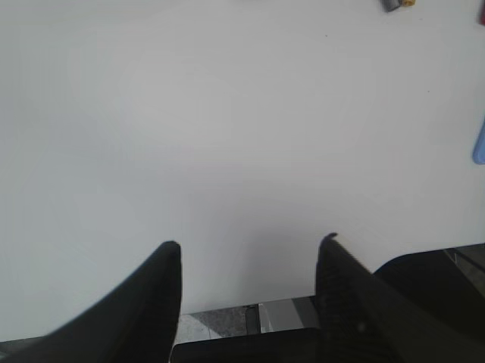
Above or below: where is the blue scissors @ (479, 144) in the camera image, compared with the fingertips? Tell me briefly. The blue scissors @ (479, 144) appears above the fingertips in the camera image.
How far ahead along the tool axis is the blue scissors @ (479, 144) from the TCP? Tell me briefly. 0.213 metres along the approach axis.
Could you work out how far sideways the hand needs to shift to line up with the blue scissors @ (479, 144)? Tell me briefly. Close to 0.202 metres to the right.
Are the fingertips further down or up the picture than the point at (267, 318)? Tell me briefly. The fingertips are further up in the picture.
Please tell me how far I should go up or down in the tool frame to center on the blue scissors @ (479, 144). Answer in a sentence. It's 0.024 metres down.
